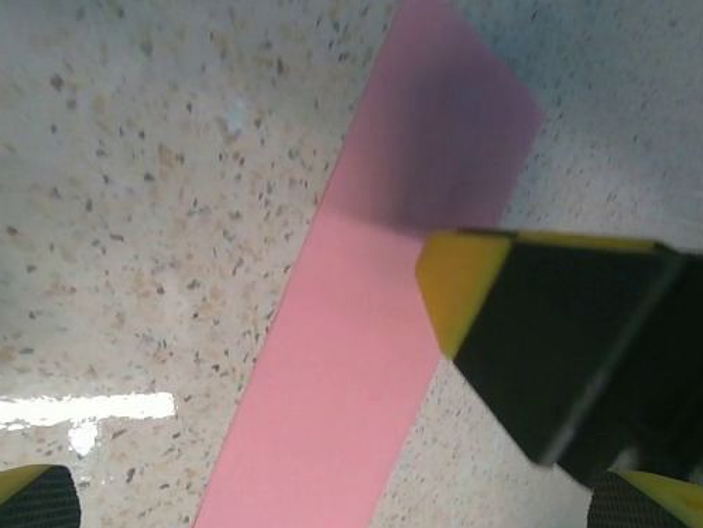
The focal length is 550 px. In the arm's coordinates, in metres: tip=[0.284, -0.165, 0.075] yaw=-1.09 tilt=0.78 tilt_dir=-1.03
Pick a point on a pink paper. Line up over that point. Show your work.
Pink paper: pixel (445, 126)
Going straight down, the gripper lands at: (148, 351)
Gap right in the image ~ 0.116 m
Gap up in the image ~ 0.042 m
Image right, in the arm's axes = (cos(yaw), sin(yaw)) = (cos(-1.09), sin(-1.09)) = (0.462, -0.887)
Image up, in the arm's axes = (-sin(yaw), cos(yaw)) = (0.887, 0.462)
Move = gap right * image right + gap up * image up = 0.116 * (0.462, -0.887) + 0.042 * (0.887, 0.462) = (0.091, -0.083) m
Target = tip + move = (0.284, -0.165) + (0.091, -0.083) = (0.375, -0.248) m
Distance to move = sqrt(0.091**2 + (-0.083)**2) = 0.123 m
Lined up already (within 0.02 m)? 0.123 >= 0.02, so no
